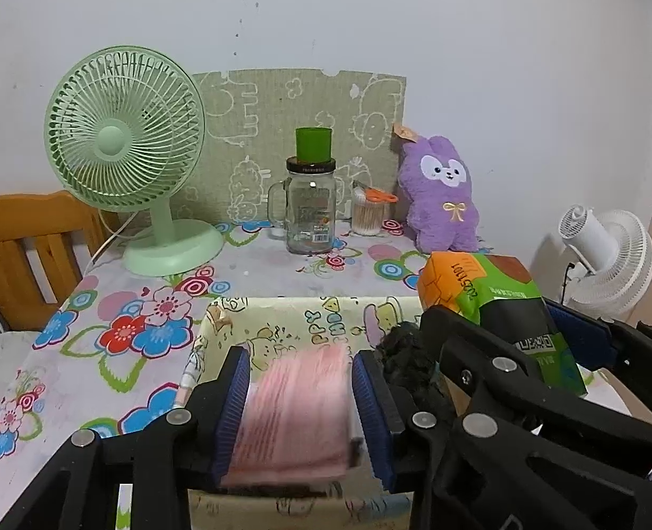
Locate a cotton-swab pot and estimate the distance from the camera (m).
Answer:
(369, 214), 0.549 m

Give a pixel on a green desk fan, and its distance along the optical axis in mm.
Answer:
(125, 145), 296 mm

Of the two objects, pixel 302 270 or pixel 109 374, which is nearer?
pixel 109 374

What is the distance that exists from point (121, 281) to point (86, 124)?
0.770 feet

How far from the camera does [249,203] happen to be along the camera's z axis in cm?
59.1

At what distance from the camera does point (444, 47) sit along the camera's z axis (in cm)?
48.5

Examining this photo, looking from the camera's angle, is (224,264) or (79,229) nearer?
(224,264)

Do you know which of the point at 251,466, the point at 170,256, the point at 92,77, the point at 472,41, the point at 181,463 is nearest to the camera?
the point at 181,463

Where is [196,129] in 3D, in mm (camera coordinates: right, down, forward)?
(-149, -161, 340)

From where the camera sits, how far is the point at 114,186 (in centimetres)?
32.4

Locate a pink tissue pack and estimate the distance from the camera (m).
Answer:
(295, 416), 0.099 m

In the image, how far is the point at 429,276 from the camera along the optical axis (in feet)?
0.402

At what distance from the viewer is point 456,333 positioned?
3.93 inches

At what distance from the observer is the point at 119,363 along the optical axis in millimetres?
279

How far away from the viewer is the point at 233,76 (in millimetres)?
471

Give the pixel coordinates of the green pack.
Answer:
[497, 305]

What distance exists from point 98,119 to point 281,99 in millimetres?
316

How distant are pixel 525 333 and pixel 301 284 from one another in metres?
0.348

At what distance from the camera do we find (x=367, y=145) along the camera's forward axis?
0.569m

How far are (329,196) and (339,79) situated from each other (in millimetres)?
223

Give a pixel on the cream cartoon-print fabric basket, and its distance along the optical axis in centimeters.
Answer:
(295, 321), 23.6 centimeters

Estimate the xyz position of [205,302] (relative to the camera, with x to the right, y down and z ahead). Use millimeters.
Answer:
(-148, 47, 381)
